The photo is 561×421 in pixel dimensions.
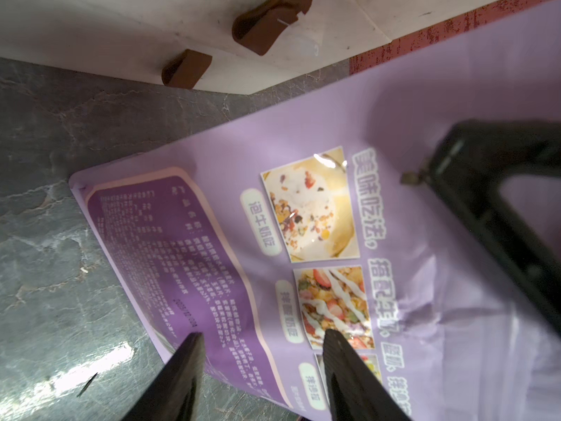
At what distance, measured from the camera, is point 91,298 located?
157 millimetres

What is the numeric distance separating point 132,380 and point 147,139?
0.181 meters

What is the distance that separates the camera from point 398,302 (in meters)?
0.086

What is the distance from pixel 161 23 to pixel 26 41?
0.226 ft

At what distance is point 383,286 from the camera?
0.087m

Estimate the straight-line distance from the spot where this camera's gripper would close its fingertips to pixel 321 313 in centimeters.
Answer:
2.6

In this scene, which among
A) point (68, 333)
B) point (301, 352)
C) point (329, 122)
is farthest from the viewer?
point (68, 333)

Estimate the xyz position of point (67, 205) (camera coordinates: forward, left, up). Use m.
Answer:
(0.144, 0.139, 0.003)

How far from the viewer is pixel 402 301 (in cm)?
8.6

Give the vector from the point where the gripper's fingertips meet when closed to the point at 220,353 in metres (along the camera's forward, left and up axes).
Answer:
(0.030, 0.026, -0.022)

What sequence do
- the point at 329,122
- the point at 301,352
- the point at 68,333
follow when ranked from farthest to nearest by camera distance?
the point at 68,333 > the point at 301,352 > the point at 329,122

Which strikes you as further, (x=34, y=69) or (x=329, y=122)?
(x=34, y=69)

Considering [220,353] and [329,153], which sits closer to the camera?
[329,153]

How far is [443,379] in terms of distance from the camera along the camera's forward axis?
3.51 inches

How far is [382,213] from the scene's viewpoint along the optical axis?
80 millimetres

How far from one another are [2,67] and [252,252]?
169 millimetres

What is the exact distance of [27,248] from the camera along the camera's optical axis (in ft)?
0.426

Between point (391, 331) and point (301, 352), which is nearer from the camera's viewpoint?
point (391, 331)

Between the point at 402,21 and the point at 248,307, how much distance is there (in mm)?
188

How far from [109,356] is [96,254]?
7.2 cm

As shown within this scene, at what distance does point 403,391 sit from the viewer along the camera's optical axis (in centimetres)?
9.7

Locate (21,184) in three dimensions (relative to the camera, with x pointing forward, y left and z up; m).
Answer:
(0.127, 0.151, 0.014)

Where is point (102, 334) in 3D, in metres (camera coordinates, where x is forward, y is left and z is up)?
(0.162, 0.129, -0.084)

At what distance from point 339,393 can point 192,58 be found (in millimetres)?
181

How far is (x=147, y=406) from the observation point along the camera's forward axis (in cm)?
5.9

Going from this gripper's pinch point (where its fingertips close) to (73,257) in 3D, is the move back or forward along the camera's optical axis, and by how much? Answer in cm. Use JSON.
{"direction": "forward", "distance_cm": 5.2}

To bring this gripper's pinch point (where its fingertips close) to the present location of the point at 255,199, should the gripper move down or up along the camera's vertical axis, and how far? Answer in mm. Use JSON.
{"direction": "up", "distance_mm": 54}
